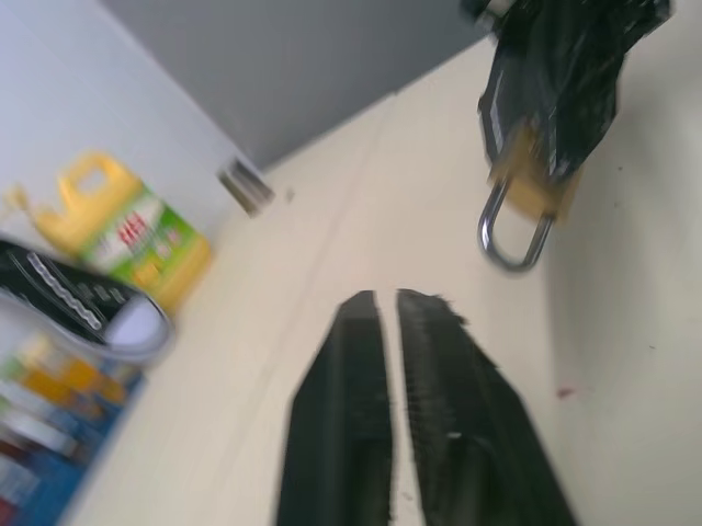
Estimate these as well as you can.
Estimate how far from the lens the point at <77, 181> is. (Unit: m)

0.569 m

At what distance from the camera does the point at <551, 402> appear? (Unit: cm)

16.9 cm

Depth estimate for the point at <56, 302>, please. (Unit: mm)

534 mm

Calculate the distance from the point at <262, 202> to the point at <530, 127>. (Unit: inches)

23.8 in

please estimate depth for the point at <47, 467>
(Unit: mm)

511 mm

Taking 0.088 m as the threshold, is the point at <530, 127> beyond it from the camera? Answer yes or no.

Yes

